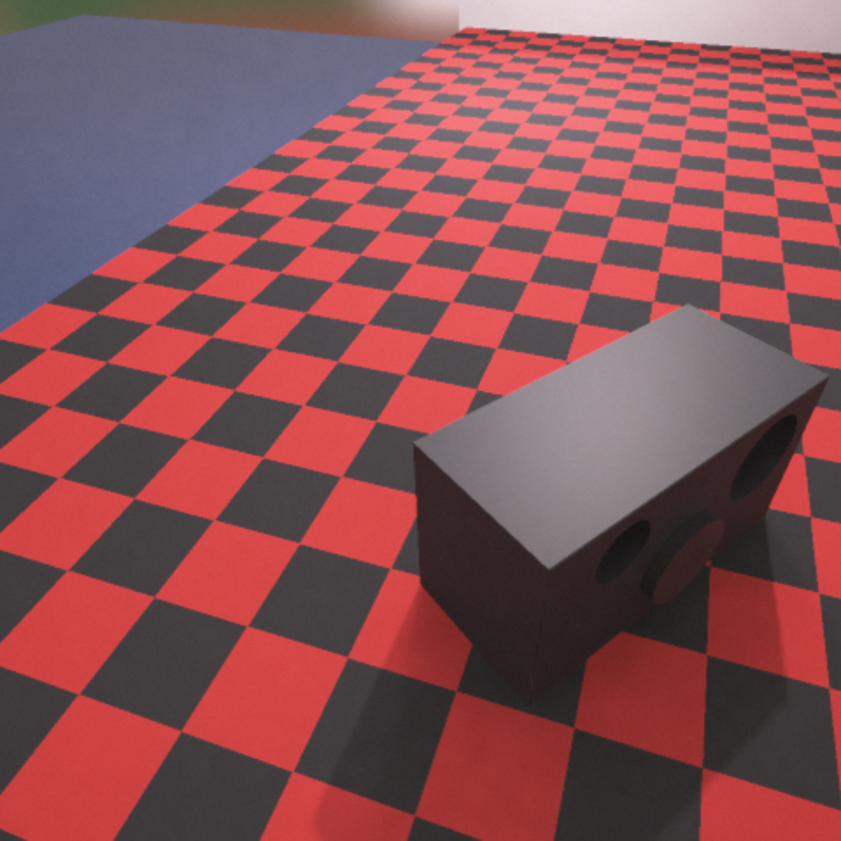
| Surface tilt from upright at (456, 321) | 90° |
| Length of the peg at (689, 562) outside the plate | 0.6cm |
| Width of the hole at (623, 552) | 2.7cm |
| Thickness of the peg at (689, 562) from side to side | 4.2cm |
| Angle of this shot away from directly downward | 49° |
